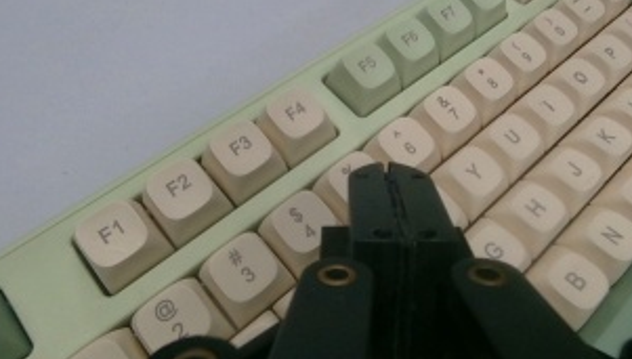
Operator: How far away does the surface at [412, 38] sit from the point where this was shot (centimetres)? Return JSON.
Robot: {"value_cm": 15}
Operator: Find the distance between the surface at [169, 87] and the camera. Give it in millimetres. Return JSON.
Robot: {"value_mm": 188}
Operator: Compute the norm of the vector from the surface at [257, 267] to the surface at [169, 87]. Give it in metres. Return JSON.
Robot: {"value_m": 0.11}
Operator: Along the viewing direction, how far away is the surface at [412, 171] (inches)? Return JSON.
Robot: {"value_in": 4}
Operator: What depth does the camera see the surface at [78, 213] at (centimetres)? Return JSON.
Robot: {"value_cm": 12}
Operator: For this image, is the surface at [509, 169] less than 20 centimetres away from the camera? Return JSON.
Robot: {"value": true}
